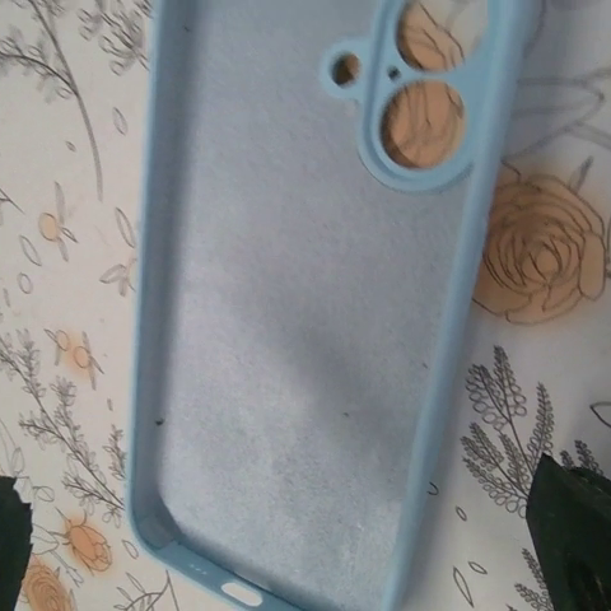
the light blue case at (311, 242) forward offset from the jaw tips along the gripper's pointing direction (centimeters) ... 4.5
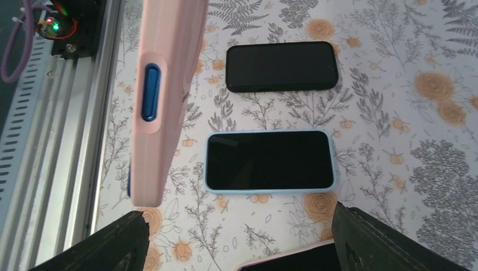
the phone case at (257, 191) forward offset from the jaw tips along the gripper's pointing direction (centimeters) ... 14.9
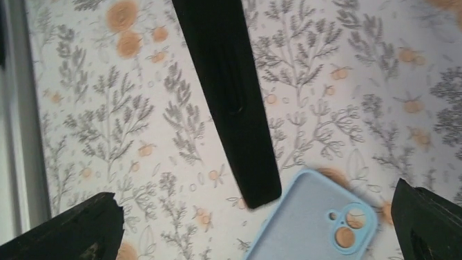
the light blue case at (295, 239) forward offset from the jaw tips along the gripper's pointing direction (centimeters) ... 10.6
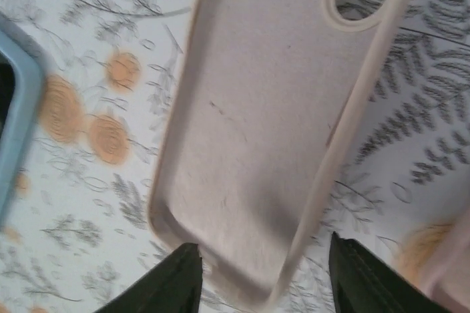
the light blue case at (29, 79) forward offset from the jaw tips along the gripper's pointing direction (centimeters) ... 8.6
